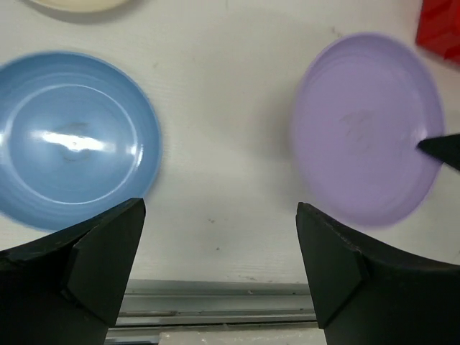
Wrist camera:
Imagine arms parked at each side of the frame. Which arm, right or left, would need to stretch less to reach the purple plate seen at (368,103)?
Right.

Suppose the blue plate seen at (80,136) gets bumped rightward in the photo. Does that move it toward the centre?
Yes.

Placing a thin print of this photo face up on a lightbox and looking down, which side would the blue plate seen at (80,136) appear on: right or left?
Left.

